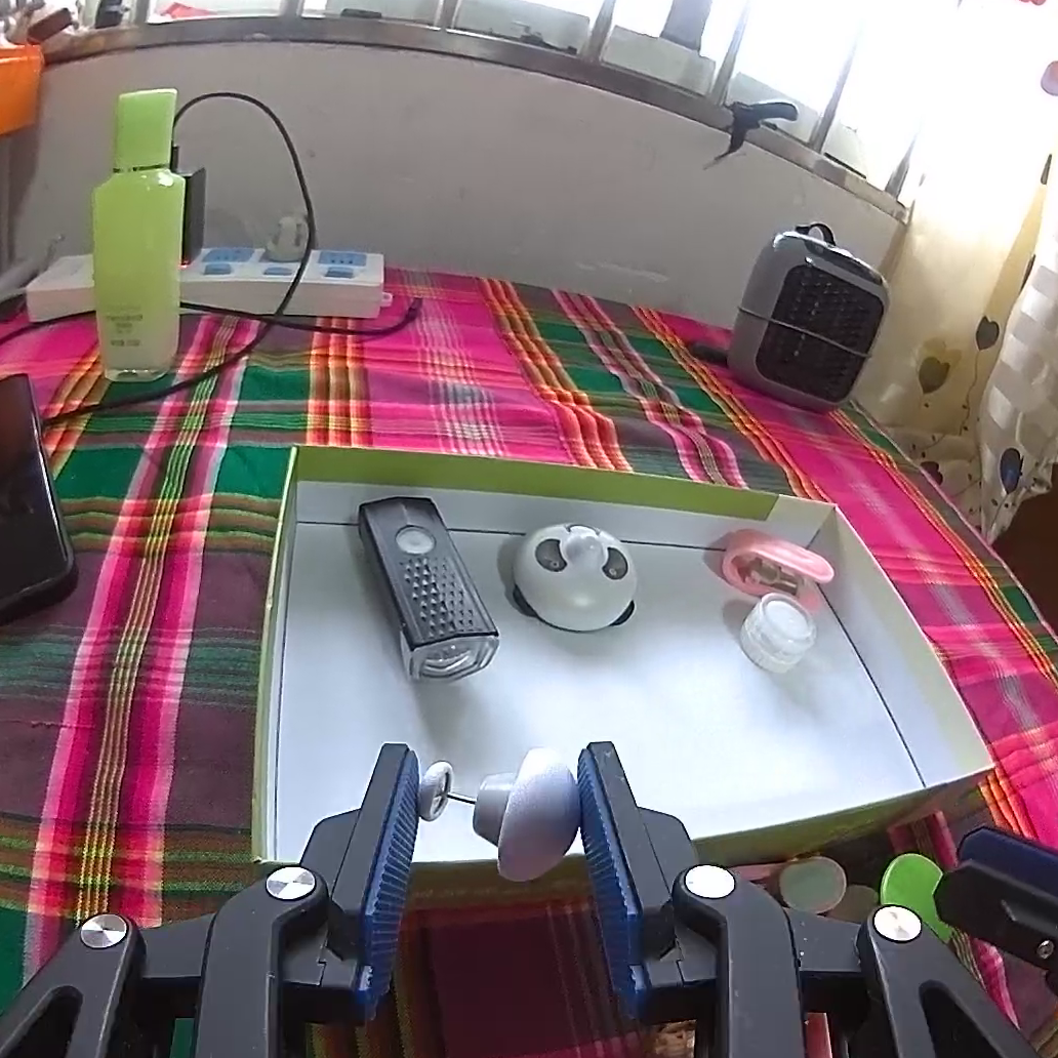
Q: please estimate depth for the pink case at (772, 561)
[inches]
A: 9.6 inches
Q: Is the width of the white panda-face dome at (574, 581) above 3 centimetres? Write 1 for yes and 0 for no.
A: 1
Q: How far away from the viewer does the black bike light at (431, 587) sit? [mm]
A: 189 millimetres
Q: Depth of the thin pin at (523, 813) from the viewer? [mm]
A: 107 millimetres
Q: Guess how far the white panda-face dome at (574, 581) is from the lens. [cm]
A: 21.6 centimetres
